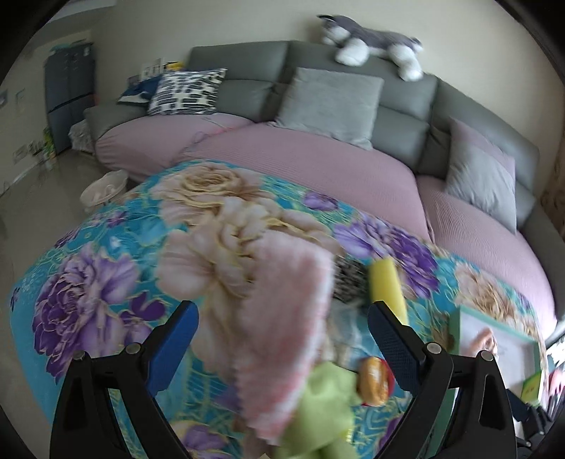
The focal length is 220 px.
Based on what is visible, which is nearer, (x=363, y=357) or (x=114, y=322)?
(x=363, y=357)

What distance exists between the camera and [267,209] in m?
0.361

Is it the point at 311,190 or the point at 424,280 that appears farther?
the point at 311,190

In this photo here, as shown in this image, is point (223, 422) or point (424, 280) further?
point (424, 280)

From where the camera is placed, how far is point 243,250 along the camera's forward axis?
29.2 cm

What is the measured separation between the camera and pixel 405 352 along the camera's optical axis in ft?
0.222

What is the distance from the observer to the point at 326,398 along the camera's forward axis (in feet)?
0.460

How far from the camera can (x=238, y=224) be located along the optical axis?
1.067 feet

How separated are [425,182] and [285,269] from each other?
0.834 m

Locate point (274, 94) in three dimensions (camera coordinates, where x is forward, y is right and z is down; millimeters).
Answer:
(908, -34, -746)

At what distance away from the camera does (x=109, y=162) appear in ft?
2.520

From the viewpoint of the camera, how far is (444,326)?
0.762ft

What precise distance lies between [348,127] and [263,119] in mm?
483

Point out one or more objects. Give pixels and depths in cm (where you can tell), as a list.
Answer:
- plush dog [371,38]
- floral-covered table [106,282]: 21.7 cm
- fluffy pink towel [283,338]: 15.4 cm
- sponge [385,285]: 17.3 cm

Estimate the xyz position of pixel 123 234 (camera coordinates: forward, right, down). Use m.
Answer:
(0.274, -0.248, -0.014)

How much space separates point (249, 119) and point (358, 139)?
0.594 metres

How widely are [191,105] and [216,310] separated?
105.9cm

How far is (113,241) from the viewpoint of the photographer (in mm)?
262
